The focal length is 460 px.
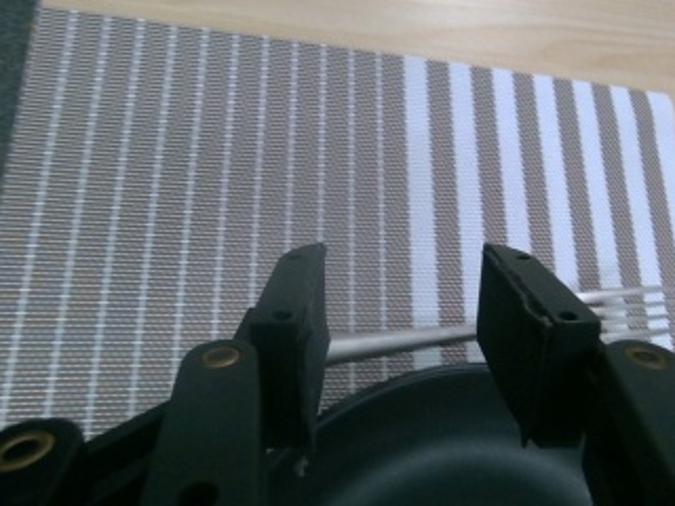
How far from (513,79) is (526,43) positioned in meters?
0.025

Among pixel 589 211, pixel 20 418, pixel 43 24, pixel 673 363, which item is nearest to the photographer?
pixel 673 363

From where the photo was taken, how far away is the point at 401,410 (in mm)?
150

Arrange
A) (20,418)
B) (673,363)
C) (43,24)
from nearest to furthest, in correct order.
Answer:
(673,363)
(20,418)
(43,24)

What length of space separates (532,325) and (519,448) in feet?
0.373

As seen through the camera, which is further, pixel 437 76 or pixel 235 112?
pixel 437 76

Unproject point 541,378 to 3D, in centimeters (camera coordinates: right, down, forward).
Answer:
(3.3, 2.1, 7.3)

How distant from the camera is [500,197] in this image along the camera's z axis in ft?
0.672

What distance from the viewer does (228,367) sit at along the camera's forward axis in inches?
2.68

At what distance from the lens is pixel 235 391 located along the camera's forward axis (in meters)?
0.063

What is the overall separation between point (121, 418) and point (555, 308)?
5.73 inches

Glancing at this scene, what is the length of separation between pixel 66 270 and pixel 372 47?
159 mm

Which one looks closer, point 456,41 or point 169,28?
point 169,28

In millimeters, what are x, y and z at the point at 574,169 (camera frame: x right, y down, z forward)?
(115, -40, 216)

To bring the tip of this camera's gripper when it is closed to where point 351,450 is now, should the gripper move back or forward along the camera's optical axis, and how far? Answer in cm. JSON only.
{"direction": "forward", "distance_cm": 3.4}

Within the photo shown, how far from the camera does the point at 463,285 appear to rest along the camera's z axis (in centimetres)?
19.1

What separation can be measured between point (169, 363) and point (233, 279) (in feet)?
0.121

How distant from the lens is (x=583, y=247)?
0.206 meters

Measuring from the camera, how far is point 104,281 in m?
0.168

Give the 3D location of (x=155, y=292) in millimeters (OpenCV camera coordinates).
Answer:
(-66, 14, 170)

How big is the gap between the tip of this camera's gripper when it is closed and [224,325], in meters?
0.083

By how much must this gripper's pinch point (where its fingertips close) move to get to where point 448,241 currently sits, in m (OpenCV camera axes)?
(0.033, -0.012, 0.082)

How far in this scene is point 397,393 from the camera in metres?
0.147

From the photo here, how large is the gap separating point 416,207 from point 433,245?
1.8 cm

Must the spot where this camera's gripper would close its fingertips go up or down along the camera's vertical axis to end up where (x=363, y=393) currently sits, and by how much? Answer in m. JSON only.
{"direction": "down", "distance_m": 0.037}

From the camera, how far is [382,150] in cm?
20.0
